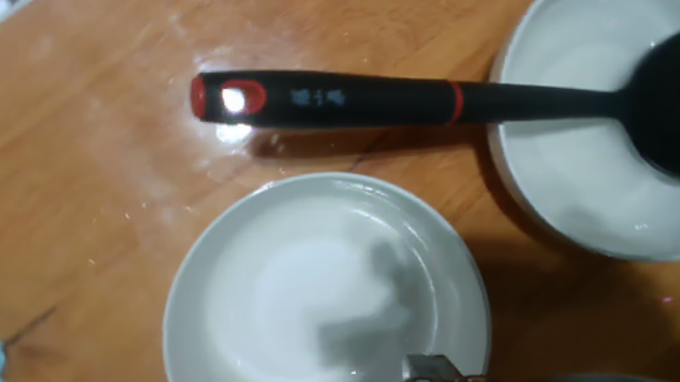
From the look of it, the handle is 26 cm from the camera.
From the look of it, the bowl at (329, 282) is 41 cm from the camera.
A gripper closing on the handle needs an opening of about 2 cm.
The handle at (259, 97) lies at a distance from the bowl at (329, 282) of about 18 cm.
